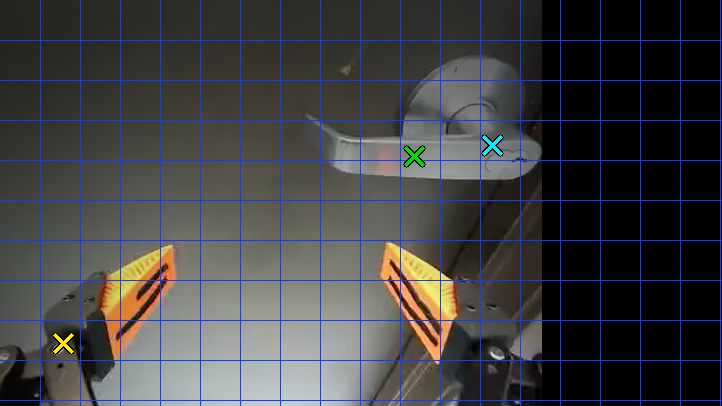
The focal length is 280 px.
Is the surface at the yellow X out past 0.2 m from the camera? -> No
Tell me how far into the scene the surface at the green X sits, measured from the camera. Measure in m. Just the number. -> 0.165
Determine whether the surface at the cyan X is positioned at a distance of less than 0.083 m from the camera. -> No
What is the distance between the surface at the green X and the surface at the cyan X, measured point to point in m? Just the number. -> 0.042
